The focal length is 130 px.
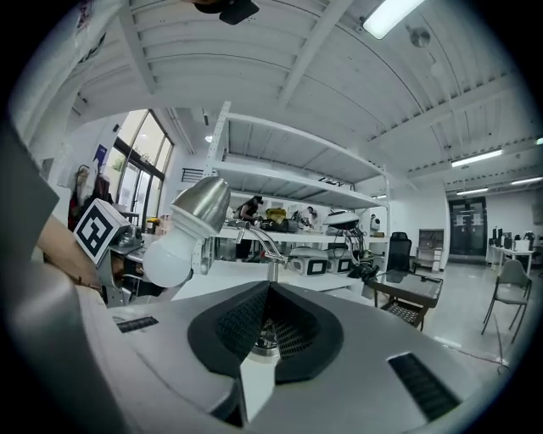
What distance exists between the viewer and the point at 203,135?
485.9 cm

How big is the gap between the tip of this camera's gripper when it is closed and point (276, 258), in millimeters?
164

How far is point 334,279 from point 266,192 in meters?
1.111

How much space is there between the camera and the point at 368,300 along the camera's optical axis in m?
1.278

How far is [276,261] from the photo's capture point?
0.268 m

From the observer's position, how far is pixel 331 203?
1.455m

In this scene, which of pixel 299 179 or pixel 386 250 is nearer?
pixel 299 179

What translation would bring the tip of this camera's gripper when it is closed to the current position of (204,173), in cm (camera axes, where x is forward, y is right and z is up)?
(59.0, -39.0, 31.9)

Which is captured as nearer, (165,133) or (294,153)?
(294,153)

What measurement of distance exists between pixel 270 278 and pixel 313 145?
1167 mm

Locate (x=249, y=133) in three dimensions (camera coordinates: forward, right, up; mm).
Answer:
(957, -177, 710)

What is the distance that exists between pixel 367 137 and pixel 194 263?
310.2 centimetres

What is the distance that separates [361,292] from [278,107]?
9.967 ft

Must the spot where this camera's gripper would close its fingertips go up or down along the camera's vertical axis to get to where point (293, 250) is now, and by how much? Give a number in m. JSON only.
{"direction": "down", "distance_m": 0.291}

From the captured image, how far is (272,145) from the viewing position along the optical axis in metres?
1.114

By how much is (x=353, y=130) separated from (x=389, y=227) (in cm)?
175.5

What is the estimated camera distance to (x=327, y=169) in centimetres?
146.5

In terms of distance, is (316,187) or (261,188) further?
(261,188)

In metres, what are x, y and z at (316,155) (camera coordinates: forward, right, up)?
(1.188, 0.471, 0.633)

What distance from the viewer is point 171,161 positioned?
16.530ft

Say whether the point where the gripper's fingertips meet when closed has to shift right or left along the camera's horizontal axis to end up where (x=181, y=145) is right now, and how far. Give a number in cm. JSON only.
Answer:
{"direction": "left", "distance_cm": 460.3}

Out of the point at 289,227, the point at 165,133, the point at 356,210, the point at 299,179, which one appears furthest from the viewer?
the point at 165,133

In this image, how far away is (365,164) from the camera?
3.788ft

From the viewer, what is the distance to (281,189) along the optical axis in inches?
47.31

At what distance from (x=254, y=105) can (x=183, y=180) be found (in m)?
6.191

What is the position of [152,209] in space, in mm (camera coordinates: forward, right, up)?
(4269, -5044, 320)

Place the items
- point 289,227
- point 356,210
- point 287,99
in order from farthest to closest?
point 356,210 > point 287,99 > point 289,227
